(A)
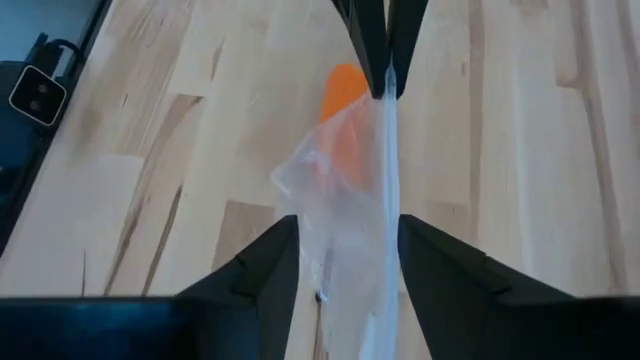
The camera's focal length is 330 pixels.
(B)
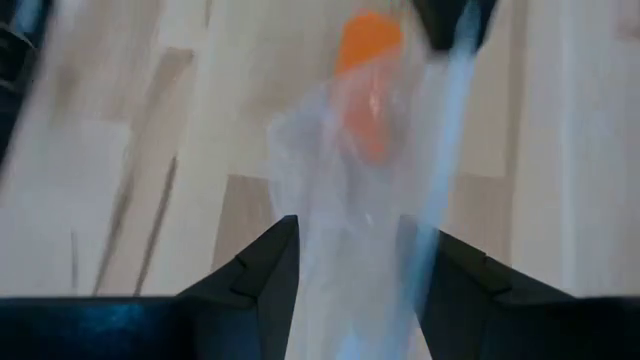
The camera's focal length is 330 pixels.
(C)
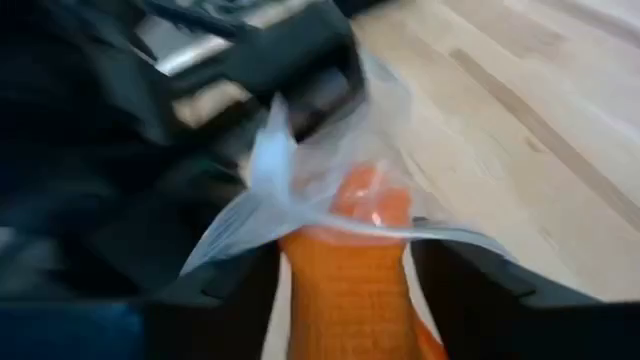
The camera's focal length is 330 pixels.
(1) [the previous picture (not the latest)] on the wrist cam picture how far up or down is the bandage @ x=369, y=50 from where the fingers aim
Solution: up: 61 mm
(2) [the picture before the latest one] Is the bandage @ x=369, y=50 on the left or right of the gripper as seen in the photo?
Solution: right
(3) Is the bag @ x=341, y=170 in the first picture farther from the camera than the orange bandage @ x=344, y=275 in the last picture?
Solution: yep
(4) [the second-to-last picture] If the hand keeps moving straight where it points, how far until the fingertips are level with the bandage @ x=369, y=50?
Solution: 202 mm
